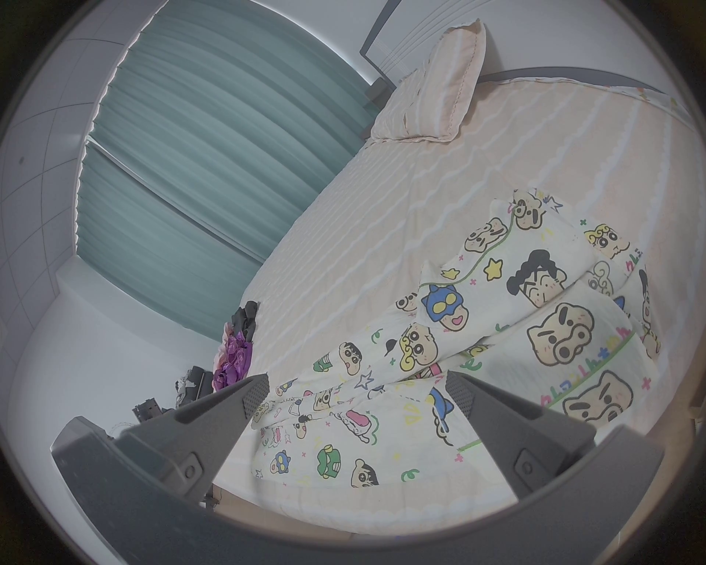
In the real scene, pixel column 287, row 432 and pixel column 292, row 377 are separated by 4 in, point to point.
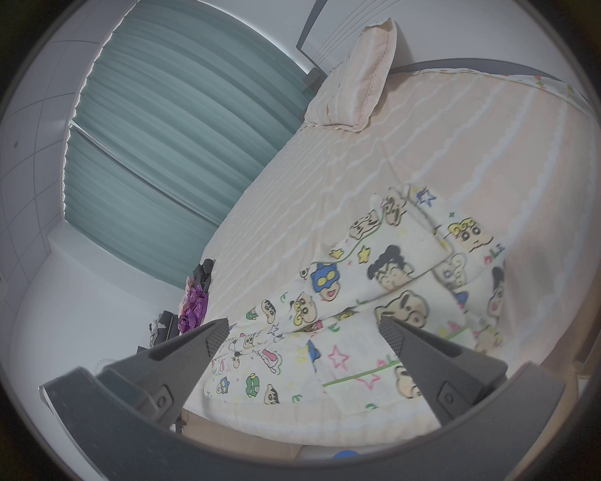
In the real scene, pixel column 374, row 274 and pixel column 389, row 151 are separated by 10 in, point to point.
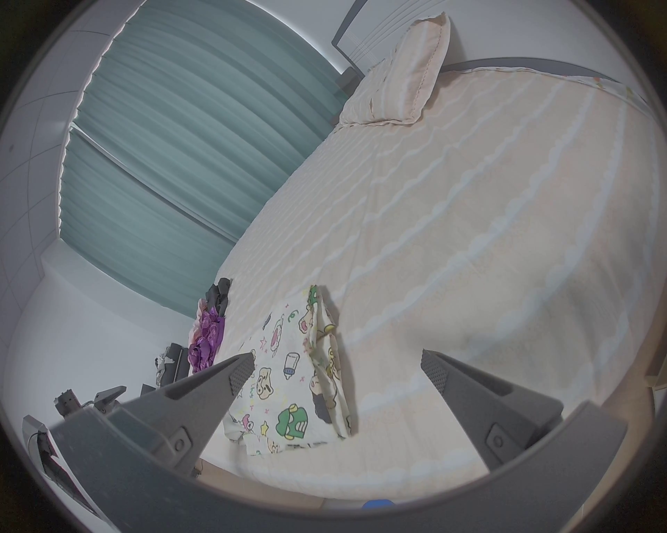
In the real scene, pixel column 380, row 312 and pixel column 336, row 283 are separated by 4 in, point to point.
